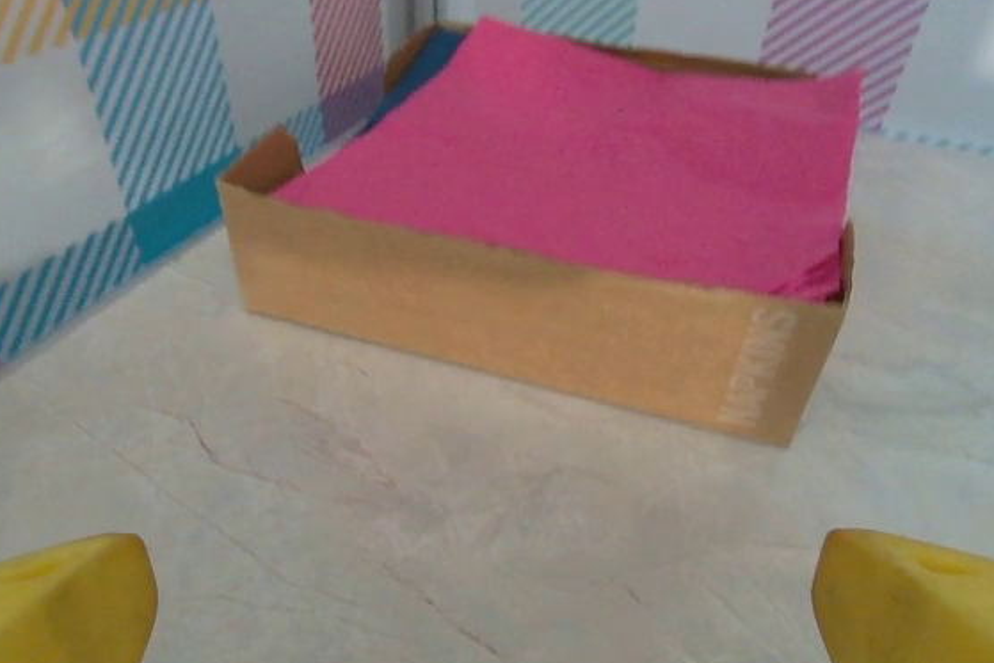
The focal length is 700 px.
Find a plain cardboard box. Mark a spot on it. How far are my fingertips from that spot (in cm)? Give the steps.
Where the fingertips would meet: pixel (481, 572), depth ≈ 9.3 cm
Plain cardboard box: pixel (708, 358), depth ≈ 21.3 cm
Ahead = object depth − fingertip depth = 21.3 − 9.3 = 12.0 cm
Right of the fingertips ≈ 7.0 cm
Down from the fingertips ≈ -2.0 cm
Straight-line distance = √(ahead² + right² + down²) = √(12.0² + 7.0² + (-2.0)²) = 14.0 cm
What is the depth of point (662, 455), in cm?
22.3
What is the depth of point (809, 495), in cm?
21.2
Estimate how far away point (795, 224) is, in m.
0.252
